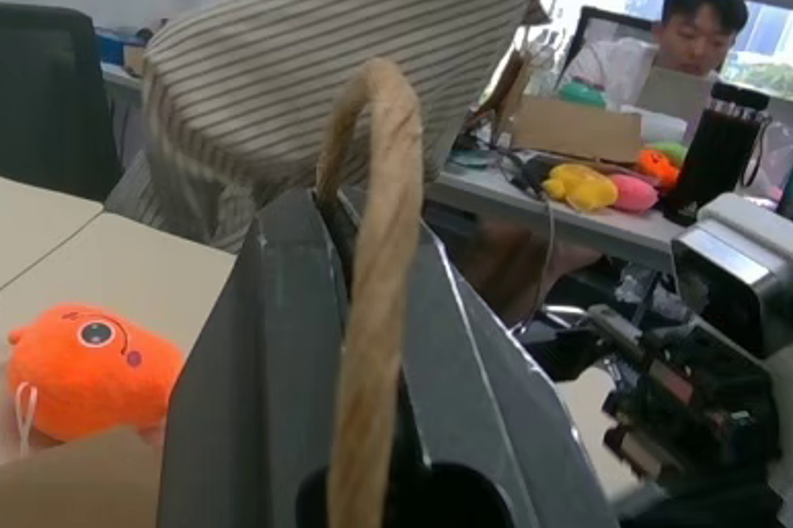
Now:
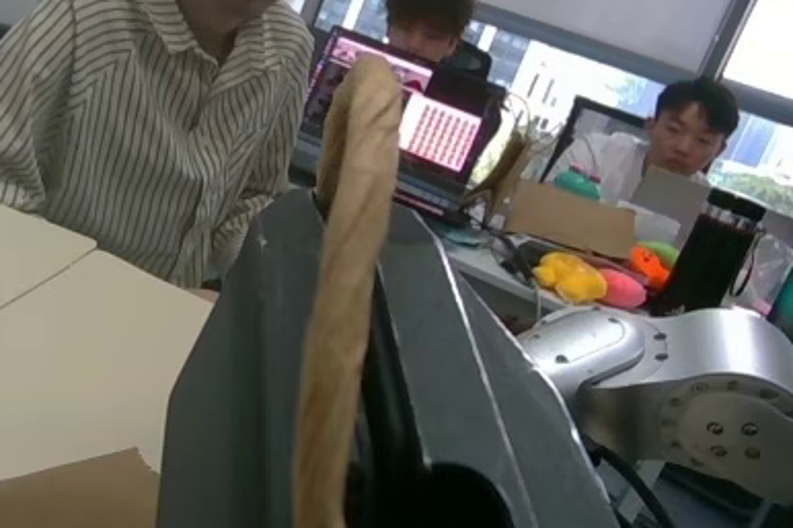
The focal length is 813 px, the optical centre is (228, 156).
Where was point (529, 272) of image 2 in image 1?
[538, 186]
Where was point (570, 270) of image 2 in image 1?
[579, 180]
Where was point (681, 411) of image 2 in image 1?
moved
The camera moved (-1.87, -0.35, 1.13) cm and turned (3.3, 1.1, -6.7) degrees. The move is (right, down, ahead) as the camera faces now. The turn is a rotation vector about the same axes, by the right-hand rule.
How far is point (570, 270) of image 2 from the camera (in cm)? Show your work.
Match in image 1: (579, 180)
Lens distortion: small
Without the rotation = (579, 180) rotated by (-3.3, -1.1, 6.7) degrees = (554, 266)
Disparity in x = 554 − 570 = -16 px
Pixels from centre = 554 − 228 = 326 px
Depth = (focal length × move right − pixels from centre × move ahead) / disparity = (813 × (-1.87) − 326 × 1.13) / (-16) = (-1520.31 − 368.38) / (-16) = -1888.69 / (-16) = 118.0 cm
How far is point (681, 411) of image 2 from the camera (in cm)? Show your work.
Match in image 1: it moved, so can't triangulate
Depth ≈ 32.0 cm
